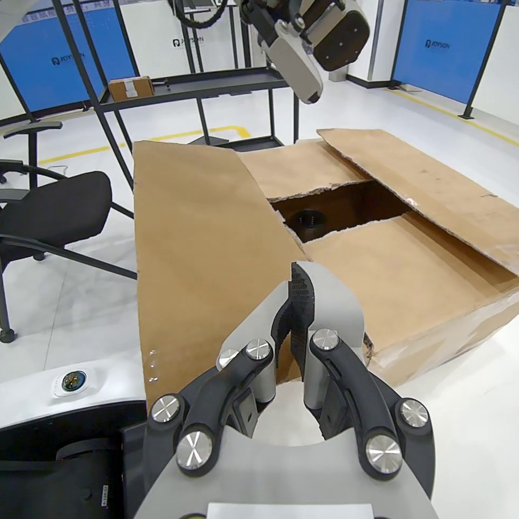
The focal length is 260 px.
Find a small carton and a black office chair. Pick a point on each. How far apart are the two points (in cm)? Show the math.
Small carton: pixel (128, 86), depth: about 93.4 cm
Black office chair: pixel (40, 208), depth: about 92.1 cm
Offset across the image: about 55.8 cm
Depth offset = 93.4 - 92.1 = 1.3 cm
Straight-line distance = sqrt(offset across the image^2 + depth offset^2) = sqrt(55.8^2 + 1.3^2) = 55.8 cm
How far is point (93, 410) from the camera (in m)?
0.54
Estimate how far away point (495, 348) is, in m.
0.32
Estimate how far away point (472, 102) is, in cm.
257.6
